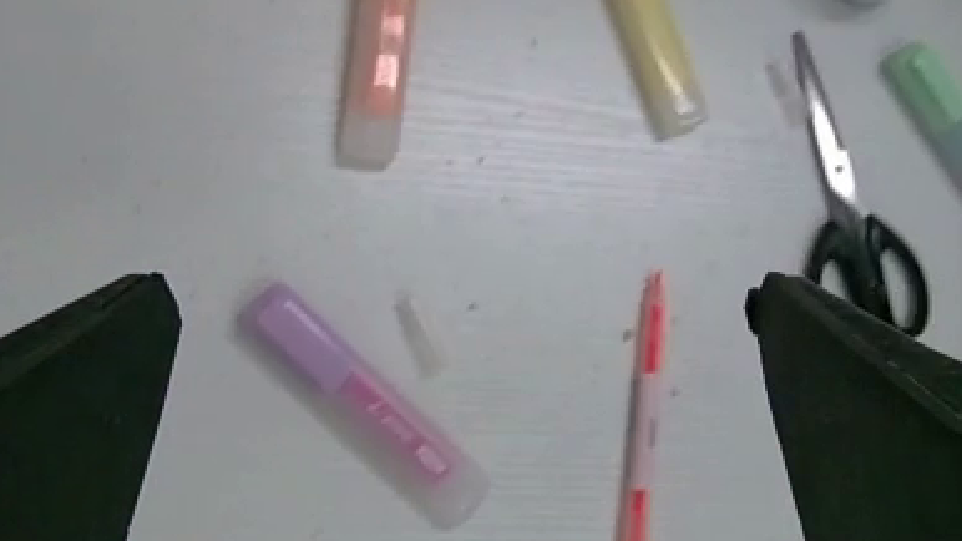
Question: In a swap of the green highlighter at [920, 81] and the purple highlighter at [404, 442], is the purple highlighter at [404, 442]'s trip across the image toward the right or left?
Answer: Right.

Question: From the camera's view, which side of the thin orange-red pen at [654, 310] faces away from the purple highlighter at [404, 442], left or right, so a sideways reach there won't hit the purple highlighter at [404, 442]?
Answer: Right.

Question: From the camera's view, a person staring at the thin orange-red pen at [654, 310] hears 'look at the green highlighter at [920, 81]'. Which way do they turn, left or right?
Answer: Right.

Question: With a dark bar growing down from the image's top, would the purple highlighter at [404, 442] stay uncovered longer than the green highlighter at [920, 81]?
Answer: Yes.

